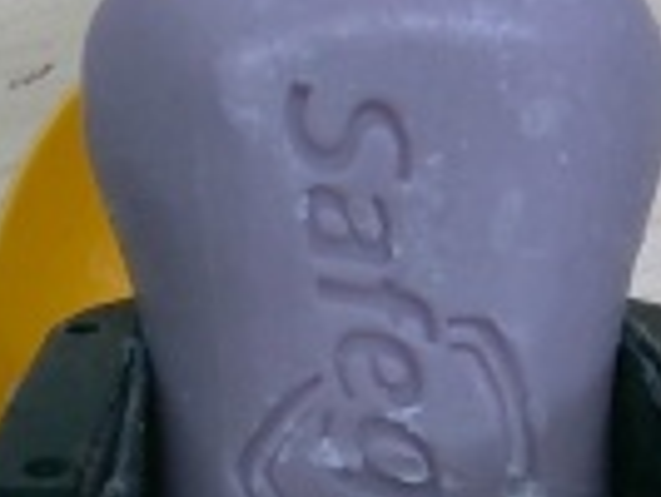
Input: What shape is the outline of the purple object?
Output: Rounded, narrower in the middle
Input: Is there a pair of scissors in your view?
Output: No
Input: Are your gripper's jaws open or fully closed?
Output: Open
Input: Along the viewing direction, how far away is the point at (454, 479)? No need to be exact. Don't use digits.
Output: eight centimetres
